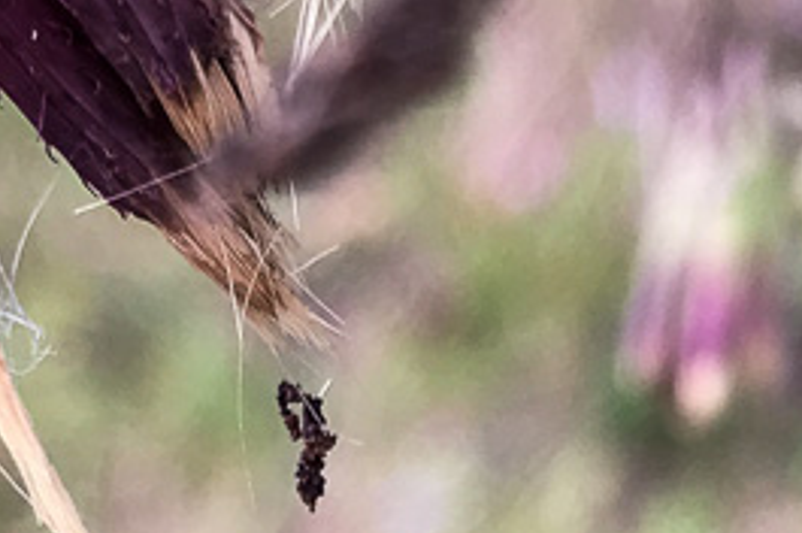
> Estimate the real-world distance between the blurred purple flower @ x=709, y=240 and the small dark debris @ x=307, y=437.
a: 2 centimetres
b: 4 centimetres
b: 4 centimetres
> What is the depth value of the small dark debris @ x=307, y=437?
a: 3 centimetres
b: 1 centimetre
c: 5 centimetres
d: 2 centimetres
c: 5 centimetres
> Of the surface at x=376, y=334 and the blurred purple flower @ x=709, y=240, which sits deeper in the scene?
a: the surface at x=376, y=334
b: the blurred purple flower @ x=709, y=240
a: the surface at x=376, y=334
> what is distance between the surface at x=434, y=513 and the surface at x=376, y=334
I need it in cm. Roughly is fine.
1 centimetre
> From where this photo was taken, how far away is the surface at x=715, y=343?
a: 15 centimetres
b: 9 centimetres
c: 5 centimetres
d: 24 centimetres
b: 9 centimetres
> I want to know how far the surface at x=434, y=513 is from the camera.
a: 29 centimetres
b: 10 centimetres
c: 17 centimetres
b: 10 centimetres
